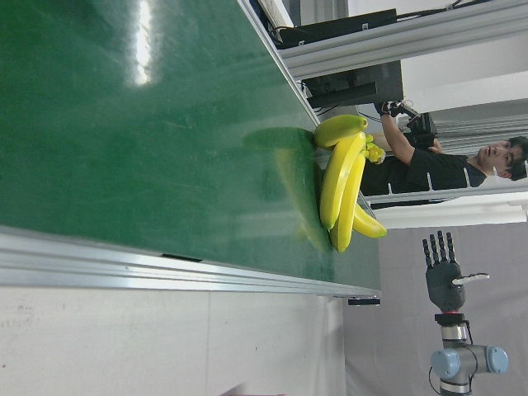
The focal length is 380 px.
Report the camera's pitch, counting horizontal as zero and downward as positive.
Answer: 21 deg
